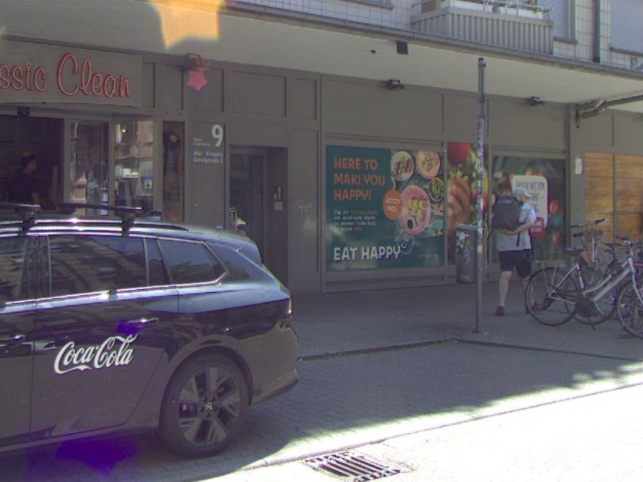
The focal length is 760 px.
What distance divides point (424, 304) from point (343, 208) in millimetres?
2293

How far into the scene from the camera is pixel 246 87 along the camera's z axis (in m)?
11.3

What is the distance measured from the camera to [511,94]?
50.9 ft

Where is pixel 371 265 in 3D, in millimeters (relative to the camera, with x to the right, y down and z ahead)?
(783, 377, 13103)

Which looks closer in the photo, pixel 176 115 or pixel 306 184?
pixel 176 115

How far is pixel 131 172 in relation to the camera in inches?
433

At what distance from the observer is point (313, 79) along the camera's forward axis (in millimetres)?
12222

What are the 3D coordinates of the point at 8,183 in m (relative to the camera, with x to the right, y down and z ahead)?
(-6.35, -1.11, 14.56)

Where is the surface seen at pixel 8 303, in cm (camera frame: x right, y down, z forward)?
(-173, 34, 400)

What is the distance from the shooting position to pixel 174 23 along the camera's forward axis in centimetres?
920

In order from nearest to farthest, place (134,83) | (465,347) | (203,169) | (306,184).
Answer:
(465,347) < (134,83) < (203,169) < (306,184)

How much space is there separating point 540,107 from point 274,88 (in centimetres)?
664

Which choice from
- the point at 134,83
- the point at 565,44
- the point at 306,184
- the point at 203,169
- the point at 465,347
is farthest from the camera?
the point at 565,44

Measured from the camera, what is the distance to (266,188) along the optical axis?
494 inches

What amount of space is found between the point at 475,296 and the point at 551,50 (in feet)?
13.1

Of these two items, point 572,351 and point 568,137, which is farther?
point 568,137

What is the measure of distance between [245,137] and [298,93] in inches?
51.2

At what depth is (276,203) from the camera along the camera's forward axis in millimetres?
12380

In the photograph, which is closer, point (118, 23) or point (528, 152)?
point (118, 23)

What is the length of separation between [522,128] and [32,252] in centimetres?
1207

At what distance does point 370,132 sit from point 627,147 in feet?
25.6

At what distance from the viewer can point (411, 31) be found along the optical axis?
35.0 ft

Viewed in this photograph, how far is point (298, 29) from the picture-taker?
9.86m
